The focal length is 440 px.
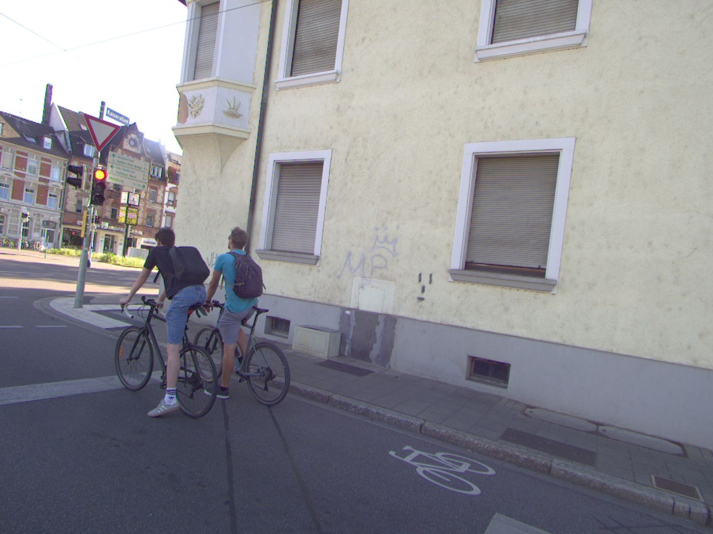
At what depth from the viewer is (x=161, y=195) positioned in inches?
2576

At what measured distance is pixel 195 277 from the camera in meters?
4.24

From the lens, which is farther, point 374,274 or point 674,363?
point 374,274

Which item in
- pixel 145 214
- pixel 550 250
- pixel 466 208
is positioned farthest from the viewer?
pixel 145 214

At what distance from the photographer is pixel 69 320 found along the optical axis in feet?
28.5

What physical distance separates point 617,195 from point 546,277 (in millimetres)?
1339

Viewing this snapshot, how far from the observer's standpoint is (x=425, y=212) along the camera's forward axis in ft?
23.5

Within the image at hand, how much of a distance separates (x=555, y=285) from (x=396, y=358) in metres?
2.62

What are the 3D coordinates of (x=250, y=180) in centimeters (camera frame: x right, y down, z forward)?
(-222, -174, 917)

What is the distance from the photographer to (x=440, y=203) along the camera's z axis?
23.2ft

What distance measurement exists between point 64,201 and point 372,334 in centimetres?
5978

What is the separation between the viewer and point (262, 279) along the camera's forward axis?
5.01m

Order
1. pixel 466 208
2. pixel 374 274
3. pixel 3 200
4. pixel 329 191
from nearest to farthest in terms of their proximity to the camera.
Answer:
pixel 466 208, pixel 374 274, pixel 329 191, pixel 3 200

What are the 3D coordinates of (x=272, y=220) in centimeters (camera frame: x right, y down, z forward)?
(-169, -90, 890)

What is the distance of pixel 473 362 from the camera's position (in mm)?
6721

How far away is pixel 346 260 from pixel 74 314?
6035 millimetres

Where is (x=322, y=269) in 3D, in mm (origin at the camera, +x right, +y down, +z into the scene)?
(-630, 50, 8083)

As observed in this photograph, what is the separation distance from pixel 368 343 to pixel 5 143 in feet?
190

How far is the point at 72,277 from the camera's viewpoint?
58.6 ft

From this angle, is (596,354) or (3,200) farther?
(3,200)

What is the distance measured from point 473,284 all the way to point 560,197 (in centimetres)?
166

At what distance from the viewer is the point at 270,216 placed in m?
8.87

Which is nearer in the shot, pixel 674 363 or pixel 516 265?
pixel 674 363
